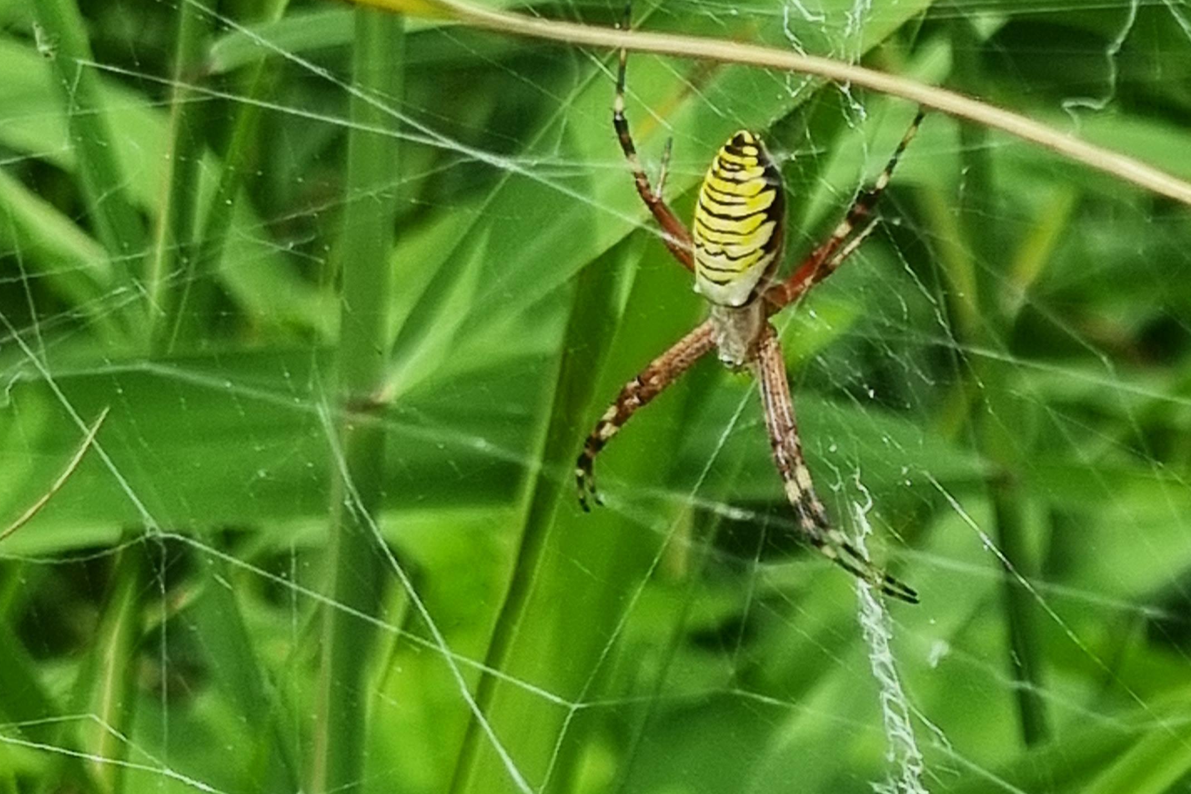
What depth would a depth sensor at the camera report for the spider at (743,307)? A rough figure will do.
0.22 m
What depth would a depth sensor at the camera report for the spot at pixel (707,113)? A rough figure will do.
0.21 m
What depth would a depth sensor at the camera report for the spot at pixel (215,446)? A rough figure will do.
0.21 m
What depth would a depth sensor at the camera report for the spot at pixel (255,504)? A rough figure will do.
0.21 m
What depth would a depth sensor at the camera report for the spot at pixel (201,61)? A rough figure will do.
0.23 m
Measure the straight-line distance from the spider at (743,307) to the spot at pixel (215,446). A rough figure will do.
0.05 m
